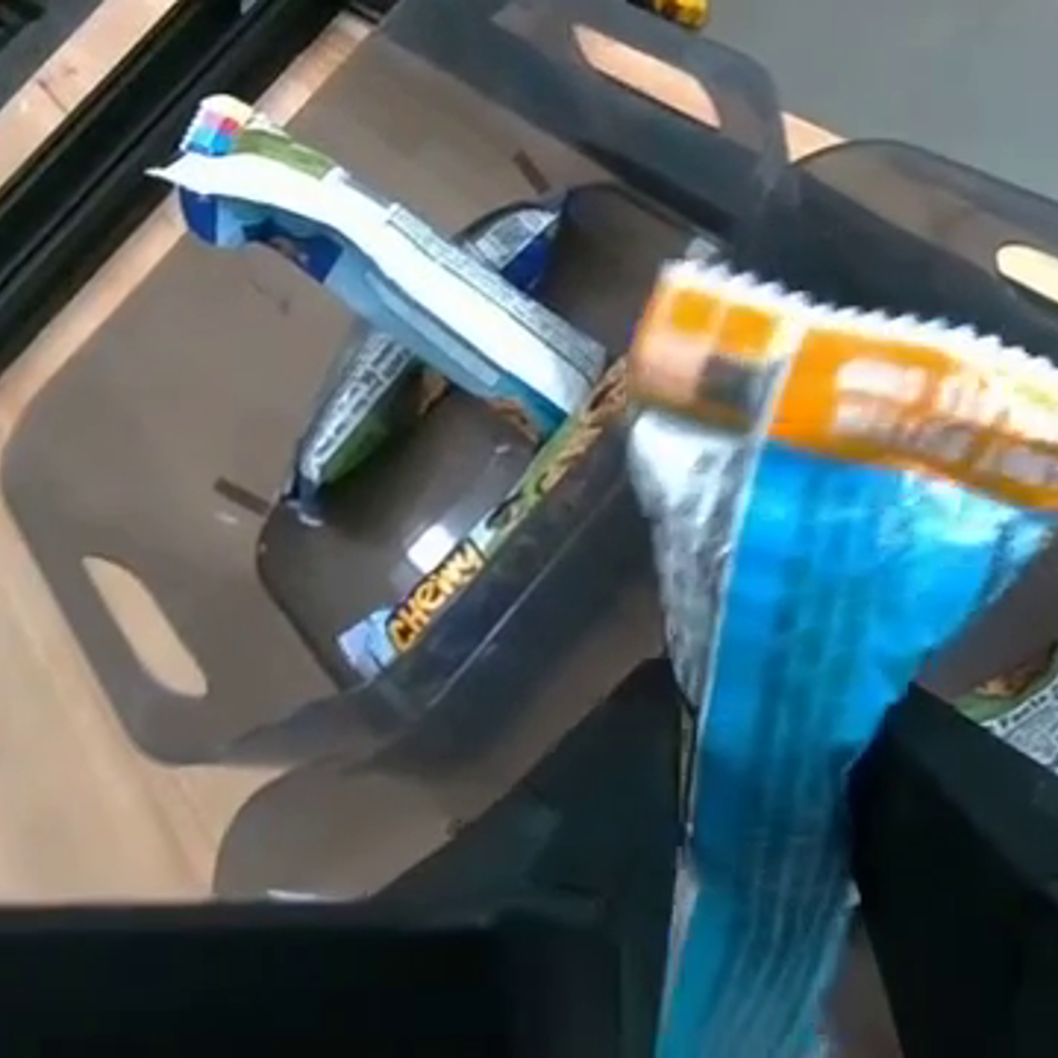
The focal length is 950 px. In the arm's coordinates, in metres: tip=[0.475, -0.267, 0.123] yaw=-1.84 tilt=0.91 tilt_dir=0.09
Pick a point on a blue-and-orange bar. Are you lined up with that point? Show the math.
Blue-and-orange bar: at (812, 633)
Going straight down, the gripper lands at: (757, 694)
Error right in the picture ≈ 0.013 m
Error up in the picture ≈ -0.004 m
Picture right, in the arm's axes = (cos(yaw), sin(yaw)) = (cos(-1.84), sin(-1.84)) = (-0.266, -0.964)
Picture up, in the arm's axes = (-sin(yaw), cos(yaw)) = (0.964, -0.266)
Move = error right × picture right + error up × picture up = 0.013 × (-0.266, -0.964) + (-0.004) × (0.964, -0.266) = (-0.007, -0.011) m
New position = tip + move = (0.475, -0.267) + (-0.007, -0.011) = (0.468, -0.278) m
Length of the move = √((-0.007)² + (-0.011)²) = 0.013 m
Lined up (within 0.02 m)? 0.013 < 0.02, so yes
